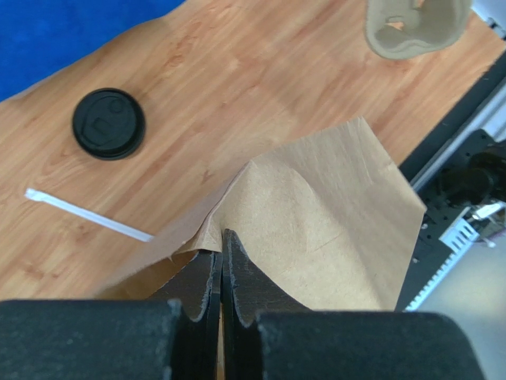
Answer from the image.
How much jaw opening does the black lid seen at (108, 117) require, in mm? 84 mm
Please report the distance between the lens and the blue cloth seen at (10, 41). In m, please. 0.383 m
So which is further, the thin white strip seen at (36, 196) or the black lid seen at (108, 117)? The thin white strip
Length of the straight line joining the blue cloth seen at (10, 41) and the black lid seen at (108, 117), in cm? 13.5 cm
